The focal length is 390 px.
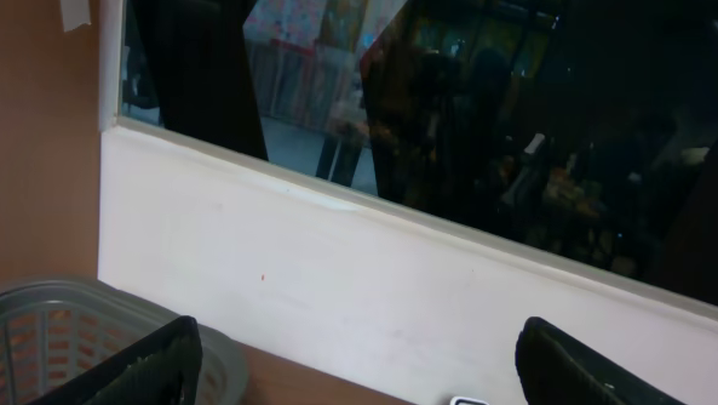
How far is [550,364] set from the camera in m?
0.080

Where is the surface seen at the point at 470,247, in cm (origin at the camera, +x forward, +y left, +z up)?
(66.3, -18.7, -7.6)

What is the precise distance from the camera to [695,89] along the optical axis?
0.570 metres

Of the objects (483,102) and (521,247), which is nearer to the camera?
(483,102)

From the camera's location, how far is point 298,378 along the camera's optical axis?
76.7 cm

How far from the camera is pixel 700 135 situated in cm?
58.9

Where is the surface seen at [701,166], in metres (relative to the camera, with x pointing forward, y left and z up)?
(0.603, -0.528, 0.055)

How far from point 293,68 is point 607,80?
1.592 ft

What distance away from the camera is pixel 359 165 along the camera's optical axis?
0.686 metres

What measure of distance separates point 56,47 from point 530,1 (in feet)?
2.258

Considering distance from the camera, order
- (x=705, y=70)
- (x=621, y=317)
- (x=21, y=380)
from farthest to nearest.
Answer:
(x=621, y=317) → (x=705, y=70) → (x=21, y=380)

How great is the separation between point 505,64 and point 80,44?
2.145 ft

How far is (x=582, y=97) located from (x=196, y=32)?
2.062ft

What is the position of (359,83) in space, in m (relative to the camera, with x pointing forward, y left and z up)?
(0.640, 0.000, 0.194)

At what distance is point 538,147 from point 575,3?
21.1 cm

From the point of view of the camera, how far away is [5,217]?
0.551 meters

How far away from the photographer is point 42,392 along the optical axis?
1.628 ft

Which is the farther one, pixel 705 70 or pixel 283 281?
pixel 283 281

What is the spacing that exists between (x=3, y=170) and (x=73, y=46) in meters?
0.206

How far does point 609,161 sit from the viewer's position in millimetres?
622

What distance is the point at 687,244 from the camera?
646mm

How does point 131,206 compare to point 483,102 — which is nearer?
point 483,102

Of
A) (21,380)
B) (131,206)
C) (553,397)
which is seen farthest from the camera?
(131,206)
